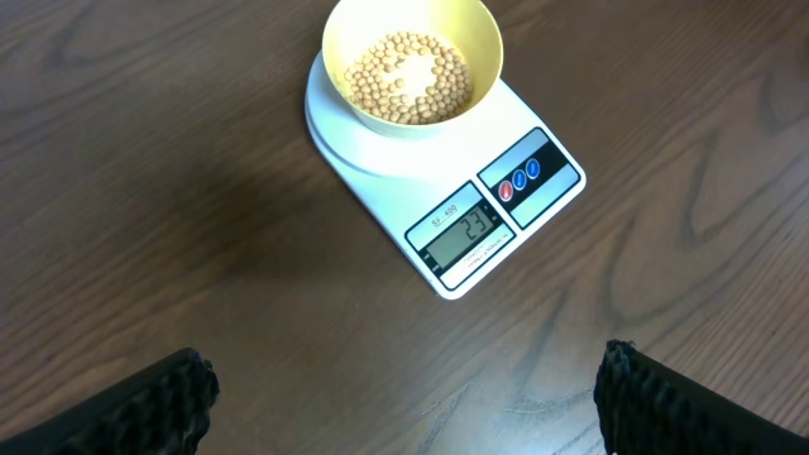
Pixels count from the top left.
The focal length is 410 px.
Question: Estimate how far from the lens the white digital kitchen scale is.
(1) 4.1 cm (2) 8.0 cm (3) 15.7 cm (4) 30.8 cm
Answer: (4)

